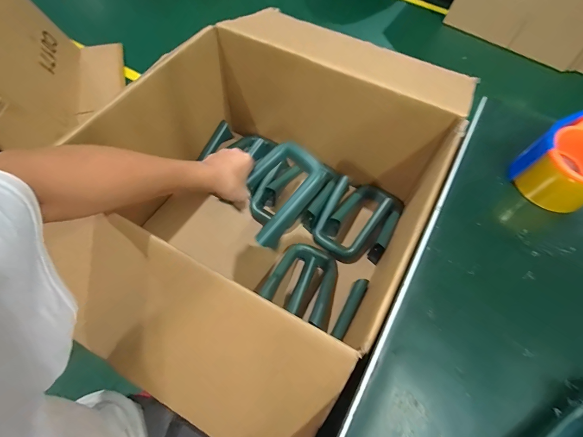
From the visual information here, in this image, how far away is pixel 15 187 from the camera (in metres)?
0.243

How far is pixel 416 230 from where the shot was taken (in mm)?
392

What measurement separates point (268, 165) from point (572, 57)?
1.900m

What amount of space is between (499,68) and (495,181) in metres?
1.646

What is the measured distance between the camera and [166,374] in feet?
1.280

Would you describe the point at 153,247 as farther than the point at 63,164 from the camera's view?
Yes

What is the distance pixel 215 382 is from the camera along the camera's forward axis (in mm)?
378

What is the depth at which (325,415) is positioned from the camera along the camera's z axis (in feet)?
1.124

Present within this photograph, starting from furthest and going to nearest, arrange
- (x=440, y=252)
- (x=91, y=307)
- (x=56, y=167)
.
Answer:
(x=91, y=307) → (x=440, y=252) → (x=56, y=167)

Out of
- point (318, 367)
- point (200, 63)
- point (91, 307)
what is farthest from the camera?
point (200, 63)

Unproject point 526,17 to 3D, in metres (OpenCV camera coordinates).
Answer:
(1.181, -1.013, 1.594)

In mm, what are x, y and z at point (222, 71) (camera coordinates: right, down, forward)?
(-147, -312, 671)

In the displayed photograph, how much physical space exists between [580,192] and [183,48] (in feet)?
2.091

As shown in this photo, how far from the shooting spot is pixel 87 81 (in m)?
1.495

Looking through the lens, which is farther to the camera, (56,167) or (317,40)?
(317,40)

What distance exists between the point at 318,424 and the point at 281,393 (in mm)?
50

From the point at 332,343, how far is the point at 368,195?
1.428 feet

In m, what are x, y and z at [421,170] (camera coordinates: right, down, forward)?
(0.250, -0.093, 0.606)

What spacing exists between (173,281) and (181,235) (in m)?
0.320

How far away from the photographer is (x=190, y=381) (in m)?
0.385

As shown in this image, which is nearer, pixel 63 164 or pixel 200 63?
pixel 63 164

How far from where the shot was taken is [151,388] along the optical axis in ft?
1.316

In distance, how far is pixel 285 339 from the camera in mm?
353
